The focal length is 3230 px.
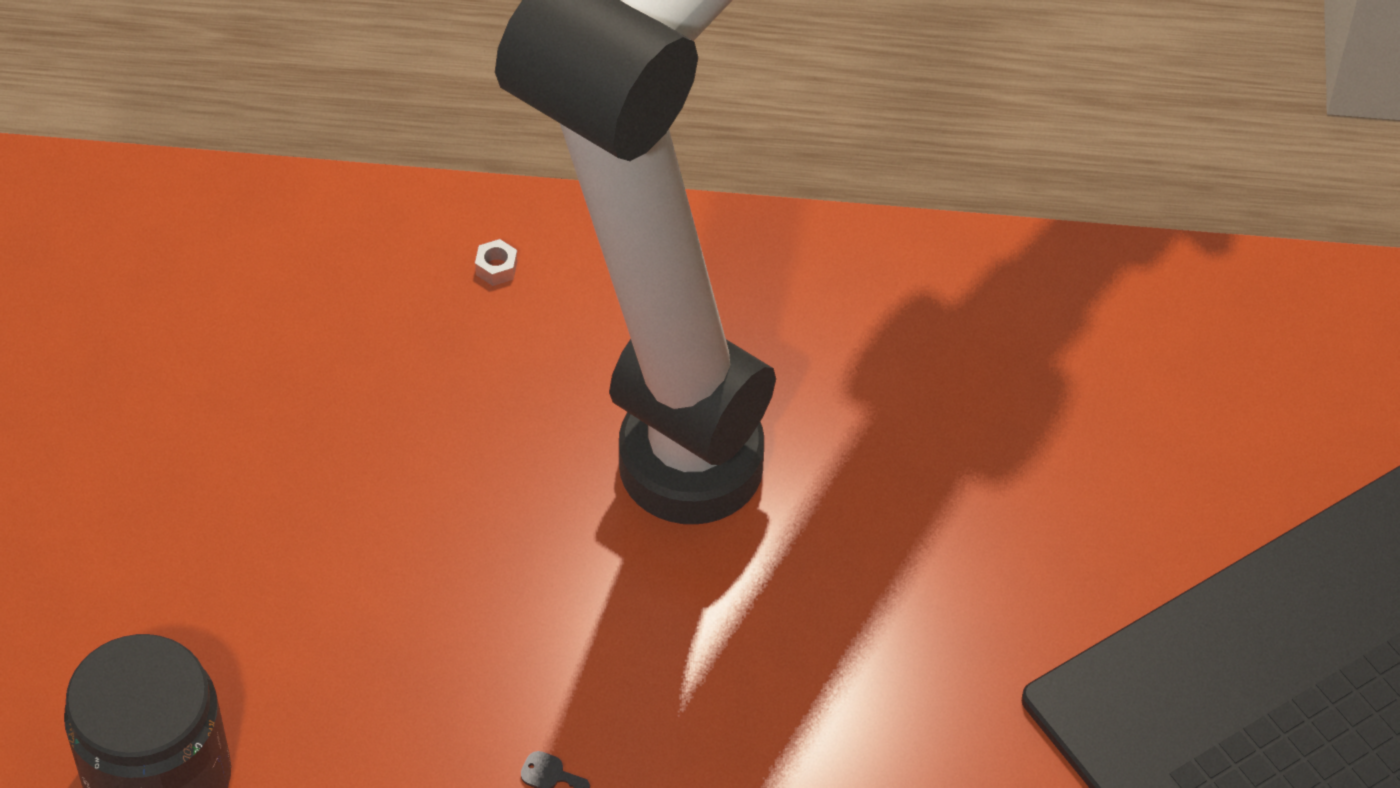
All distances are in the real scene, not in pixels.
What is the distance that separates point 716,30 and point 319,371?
4.077 ft

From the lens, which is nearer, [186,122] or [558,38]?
[558,38]

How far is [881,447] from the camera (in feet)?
6.885

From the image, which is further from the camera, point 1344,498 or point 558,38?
point 1344,498

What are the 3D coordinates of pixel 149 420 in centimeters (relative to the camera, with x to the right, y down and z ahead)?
(-35.8, 1.7, 210.3)

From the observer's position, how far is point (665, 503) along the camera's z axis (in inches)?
80.44

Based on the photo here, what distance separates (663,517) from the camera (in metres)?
2.057

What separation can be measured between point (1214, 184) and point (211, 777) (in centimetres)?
156.3

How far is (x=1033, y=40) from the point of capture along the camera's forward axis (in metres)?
3.286

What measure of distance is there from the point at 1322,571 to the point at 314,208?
71.7 cm

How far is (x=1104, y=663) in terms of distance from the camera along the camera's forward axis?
78.48 inches

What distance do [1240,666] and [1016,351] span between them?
277 mm

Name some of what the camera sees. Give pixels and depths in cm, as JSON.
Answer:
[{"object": "jar", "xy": [145, 718], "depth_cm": 185.9}, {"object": "nut", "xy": [494, 253], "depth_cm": 217.7}]

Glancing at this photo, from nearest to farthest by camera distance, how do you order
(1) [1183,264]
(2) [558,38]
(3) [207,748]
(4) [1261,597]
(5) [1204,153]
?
1. (2) [558,38]
2. (3) [207,748]
3. (4) [1261,597]
4. (1) [1183,264]
5. (5) [1204,153]

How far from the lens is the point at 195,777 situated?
1.887 metres

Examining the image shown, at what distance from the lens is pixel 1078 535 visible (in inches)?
81.16

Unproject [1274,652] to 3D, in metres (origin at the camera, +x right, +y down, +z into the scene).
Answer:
(0.355, 0.160, 2.000)

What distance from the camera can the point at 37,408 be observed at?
210.7cm
